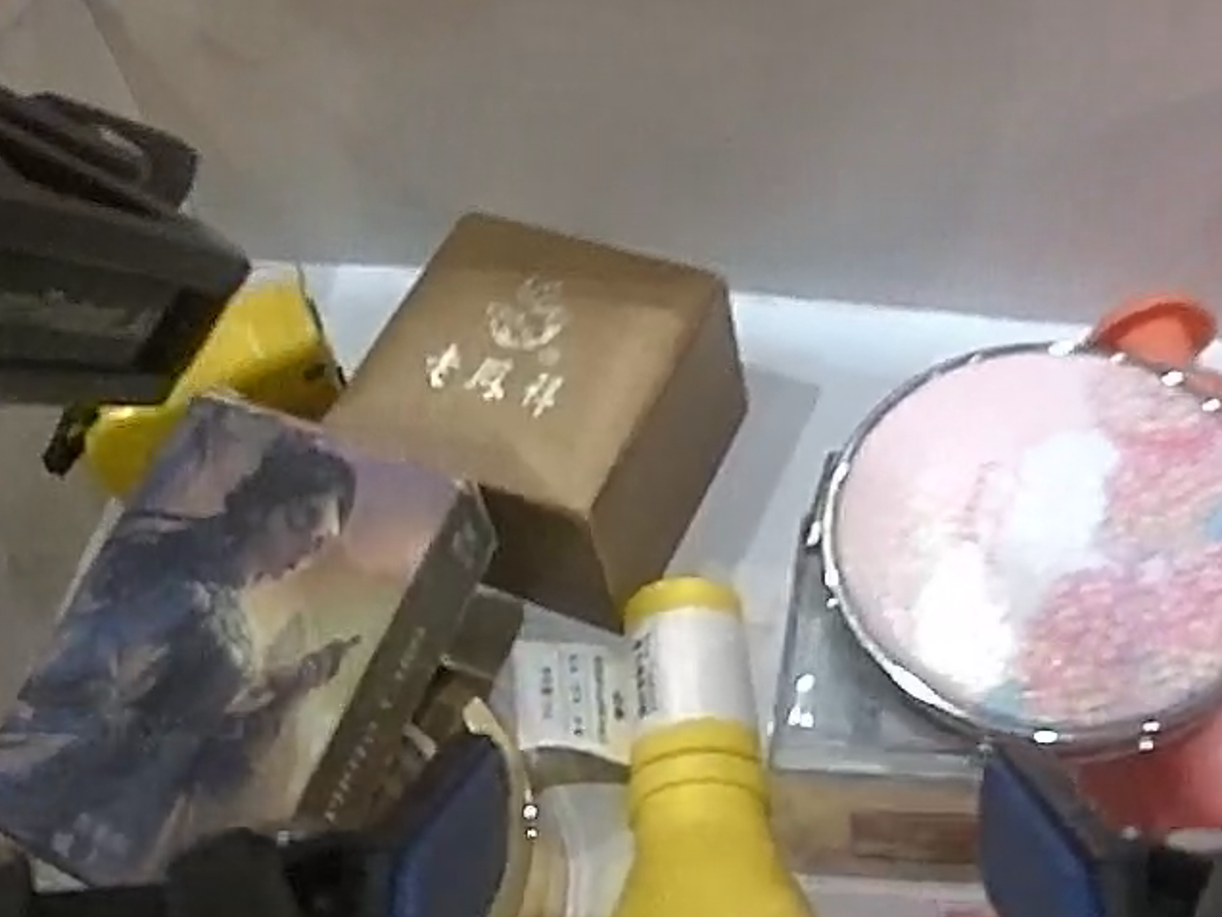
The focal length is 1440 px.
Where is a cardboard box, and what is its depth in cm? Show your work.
Location: (561, 373)
Edges: (388, 321), (709, 481)
Size in the image = sqrt((709 - 388)^2 + (481 - 321)^2) = 359 px
Actual size ≈ 6.9 cm
Distance = focal length * actual size / size in the image = 1440 * 6.9 / 359 = 27.7 cm
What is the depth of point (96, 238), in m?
0.114
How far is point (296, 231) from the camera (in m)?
0.324
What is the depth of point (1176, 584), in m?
0.203
